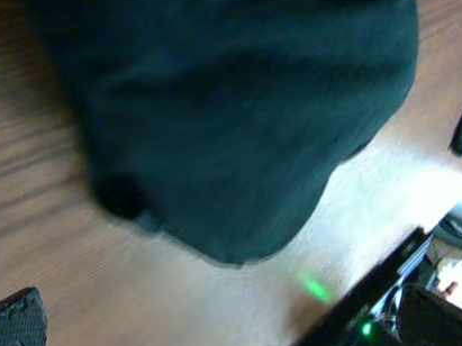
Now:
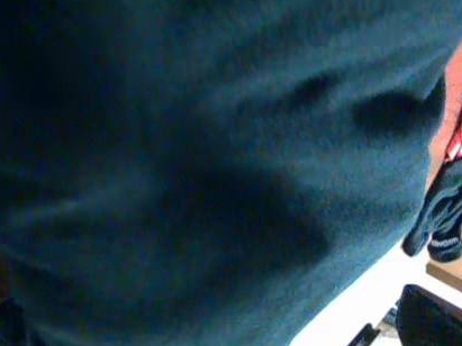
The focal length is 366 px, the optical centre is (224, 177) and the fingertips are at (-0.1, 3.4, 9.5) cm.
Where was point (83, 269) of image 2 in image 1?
[140, 111]
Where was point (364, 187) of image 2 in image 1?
[349, 51]
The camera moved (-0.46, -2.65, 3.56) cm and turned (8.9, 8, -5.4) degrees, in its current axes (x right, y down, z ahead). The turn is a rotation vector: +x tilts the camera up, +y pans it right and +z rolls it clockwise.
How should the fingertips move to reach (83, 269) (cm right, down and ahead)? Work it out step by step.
In image 1: (140, 111)
Lens distortion: small
With the camera's turn undone = (140, 111) rotated by (-8.9, -8, 5.4) degrees = (90, 157)
Shift in y = 157 − 269 = -112 px
Pixels from centre = 157 − 177 = -20 px
Depth = (focal length × move down − pixels from centre × move ahead) / shift = (366 × (-2.65) − (-20) × 3.56) / (-112) = (-969.9 − (-71.2)) / (-112) = -898.7 / (-112) = 8.0 cm
Right of the camera = (x − centre x) × depth / focal length = (83 − 224) × 8.0 / 366 = -3.1 cm
Down from the camera = (y − centre y) × depth / focal length = (269 − 177) × 8.0 / 366 = 2.0 cm
From the fingertips = (right, down, depth) − fingertips = (-3.1, 2.0, 8.0) − (-0.1, 3.4, 9.5) = (-3.0, -1.4, -1.5) cm
Between the fingers? no
